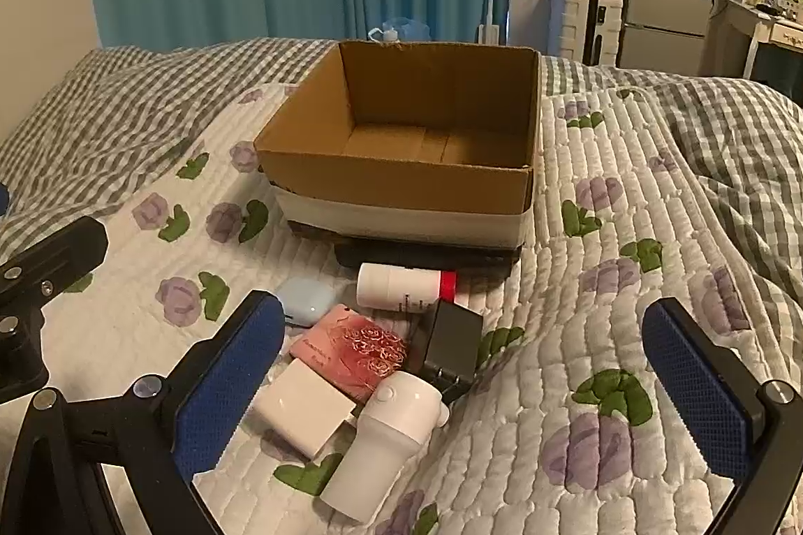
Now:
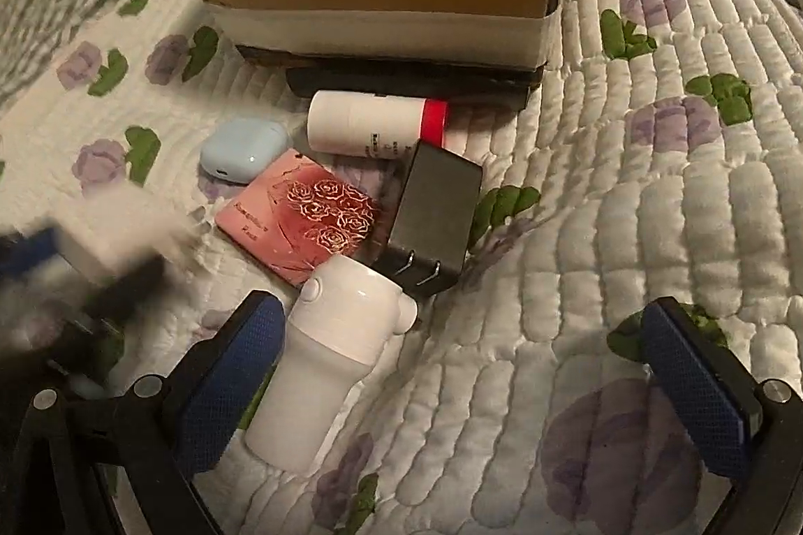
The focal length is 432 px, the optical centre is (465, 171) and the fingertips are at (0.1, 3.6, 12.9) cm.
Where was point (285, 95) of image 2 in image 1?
[328, 262]
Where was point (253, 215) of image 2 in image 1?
[319, 349]
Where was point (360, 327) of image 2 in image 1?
[415, 418]
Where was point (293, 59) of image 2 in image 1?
[334, 236]
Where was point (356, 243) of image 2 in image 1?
[395, 369]
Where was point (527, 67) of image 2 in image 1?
[510, 247]
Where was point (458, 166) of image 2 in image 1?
[466, 316]
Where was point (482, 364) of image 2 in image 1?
[497, 427]
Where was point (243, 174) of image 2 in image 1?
[306, 320]
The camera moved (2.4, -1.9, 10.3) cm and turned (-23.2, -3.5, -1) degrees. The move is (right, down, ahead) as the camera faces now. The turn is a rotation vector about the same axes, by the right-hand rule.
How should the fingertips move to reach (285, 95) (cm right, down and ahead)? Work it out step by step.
In image 1: (328, 262)
Lens distortion: too large to triangulate
Depth ≈ 27.7 cm
Right of the camera ≈ -12.5 cm
Down from the camera ≈ -5.3 cm
Offset = (right, down, depth) - fingertips = (-12.5, -5.3, 27.7) - (0.1, 3.6, 12.9) = (-12.6, -8.9, 14.8) cm
Between the fingers? no
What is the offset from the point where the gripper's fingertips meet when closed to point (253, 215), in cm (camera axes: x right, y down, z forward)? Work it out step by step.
In image 1: (319, 349)
Lens distortion: noticeable, but triangulation still works here
With the camera's turn undone = (319, 349) rotated by (23.2, 3.5, 1) degrees = (356, 161)
Parallax in x = 356 - 253 = 103 px
Pixels from centre = 356 - 465 = -109 px
Depth = (focal length · move right - pixels from centre · move ahead) / parallax = (432 · 2.4 - (-109) · 10.3) / 103 = (1036.8 - (-1122.7)) / 103 = 2159.5 / 103 = 21.0 cm
Right of the camera ≈ -11.3 cm
Down from the camera ≈ 2.3 cm
Offset = (right, down, depth) - fingertips = (-11.3, 2.3, 21.0) - (0.1, 3.6, 12.9) = (-11.4, -1.3, 8.1) cm
Between the fingers? no
